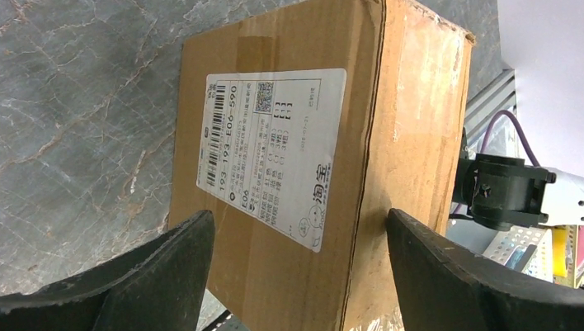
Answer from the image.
range to the spot at (96, 212) = 0.259 metres
range to the spot at (336, 326) = 0.141 metres
range to the spot at (186, 167) = 0.263 metres
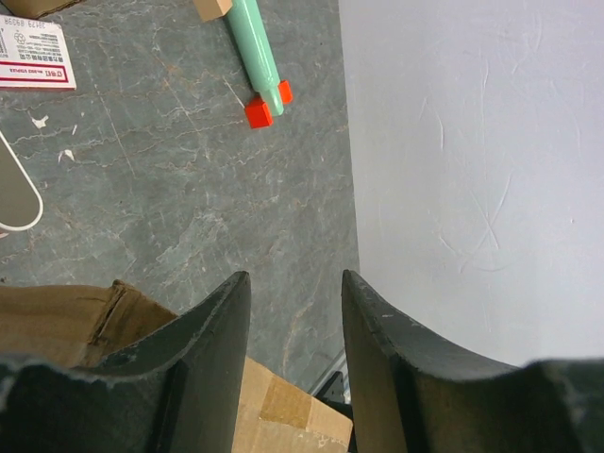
range to the spot at (404, 82) = 0.749 metres
range to the spot at (352, 20) = 0.767 metres
range to the spot at (518, 377) = 0.035 metres
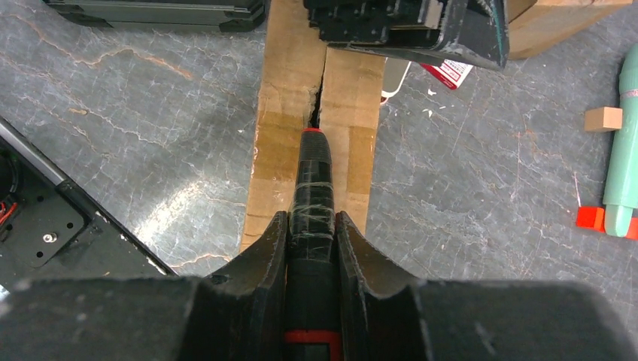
range to the spot at (303, 208) = 0.134 metres
range to the spot at (498, 166) = 0.393 metres
range to the spot at (299, 82) = 0.202 metres
